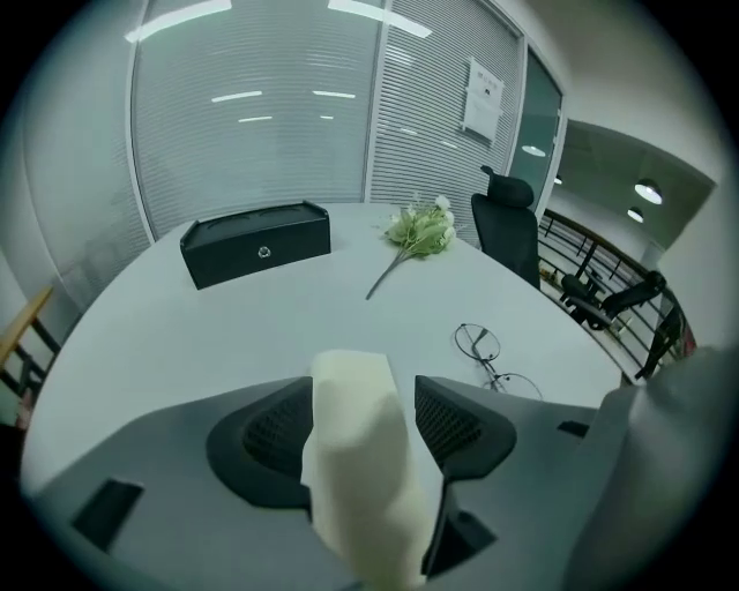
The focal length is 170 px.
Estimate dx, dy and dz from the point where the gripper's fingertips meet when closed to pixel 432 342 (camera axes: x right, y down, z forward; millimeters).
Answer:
(62, 2, 73)

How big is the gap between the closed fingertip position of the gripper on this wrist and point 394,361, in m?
0.057

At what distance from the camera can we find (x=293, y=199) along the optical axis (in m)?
0.725

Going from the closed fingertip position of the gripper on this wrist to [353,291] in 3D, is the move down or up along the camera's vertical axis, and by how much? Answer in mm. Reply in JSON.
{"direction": "up", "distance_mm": 54}

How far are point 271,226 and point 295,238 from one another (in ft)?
0.140

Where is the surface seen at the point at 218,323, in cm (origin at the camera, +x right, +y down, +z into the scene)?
(-18.4, 3.9, 17.6)

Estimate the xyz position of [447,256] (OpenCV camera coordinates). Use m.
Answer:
(0.178, -0.079, 0.371)

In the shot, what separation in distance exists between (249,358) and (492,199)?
908 mm

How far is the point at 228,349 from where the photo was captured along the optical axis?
0.499 feet

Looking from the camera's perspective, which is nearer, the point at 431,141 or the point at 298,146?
the point at 298,146

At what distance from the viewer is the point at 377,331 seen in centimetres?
19.1

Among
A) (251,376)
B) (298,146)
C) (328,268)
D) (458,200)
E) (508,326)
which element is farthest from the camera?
(458,200)

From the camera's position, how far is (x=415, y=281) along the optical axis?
278 mm

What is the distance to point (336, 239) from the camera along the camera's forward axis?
0.394 metres

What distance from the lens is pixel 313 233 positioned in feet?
0.961

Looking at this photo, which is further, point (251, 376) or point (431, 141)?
point (431, 141)

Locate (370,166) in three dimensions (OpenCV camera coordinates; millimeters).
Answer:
(8, -599, 733)

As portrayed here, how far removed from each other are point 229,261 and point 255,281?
0.174 ft

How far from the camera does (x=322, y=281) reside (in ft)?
0.850

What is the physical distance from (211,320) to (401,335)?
0.775 feet

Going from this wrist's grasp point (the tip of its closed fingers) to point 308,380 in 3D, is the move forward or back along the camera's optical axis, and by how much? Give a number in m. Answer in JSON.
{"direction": "back", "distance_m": 0.021}

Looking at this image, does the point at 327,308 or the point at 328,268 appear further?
the point at 328,268

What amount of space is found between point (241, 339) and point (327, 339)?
3.79 inches

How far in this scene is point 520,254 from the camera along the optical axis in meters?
0.653

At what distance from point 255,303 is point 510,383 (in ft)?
1.038

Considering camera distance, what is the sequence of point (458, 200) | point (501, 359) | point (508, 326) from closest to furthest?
point (501, 359)
point (508, 326)
point (458, 200)

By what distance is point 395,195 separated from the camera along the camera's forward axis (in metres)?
0.878
